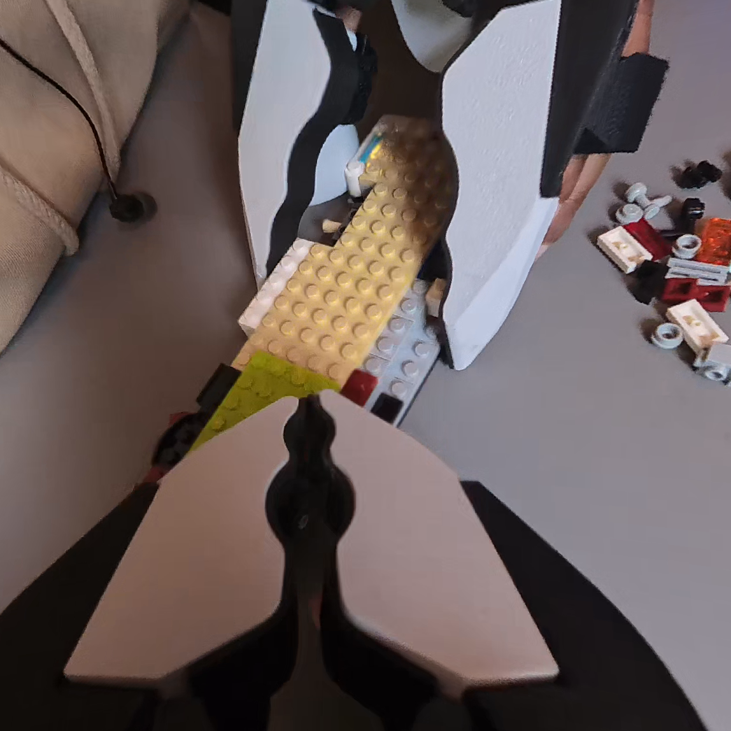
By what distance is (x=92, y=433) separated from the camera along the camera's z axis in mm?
190

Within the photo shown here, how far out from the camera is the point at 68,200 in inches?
9.36

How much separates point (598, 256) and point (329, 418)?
12.6cm

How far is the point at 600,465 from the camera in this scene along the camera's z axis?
154 mm

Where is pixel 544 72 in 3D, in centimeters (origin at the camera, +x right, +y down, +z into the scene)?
(4.0, -6.6, 13.5)

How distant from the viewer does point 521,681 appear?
61 mm

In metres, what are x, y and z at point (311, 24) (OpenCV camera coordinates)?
(-0.016, -0.094, 0.158)

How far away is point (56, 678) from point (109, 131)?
0.266 m

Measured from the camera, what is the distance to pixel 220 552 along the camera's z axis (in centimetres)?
7.6

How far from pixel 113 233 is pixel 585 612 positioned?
256mm

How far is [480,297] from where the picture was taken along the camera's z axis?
156mm

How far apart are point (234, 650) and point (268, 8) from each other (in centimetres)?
17.2

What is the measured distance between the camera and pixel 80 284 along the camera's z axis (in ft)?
0.774

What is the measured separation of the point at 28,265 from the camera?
22.0 centimetres

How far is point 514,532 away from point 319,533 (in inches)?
3.31

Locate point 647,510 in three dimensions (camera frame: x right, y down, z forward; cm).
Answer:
(7.6, 4.1, 14.5)

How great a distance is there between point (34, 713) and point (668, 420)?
0.544 feet

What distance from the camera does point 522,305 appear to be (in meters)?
0.187
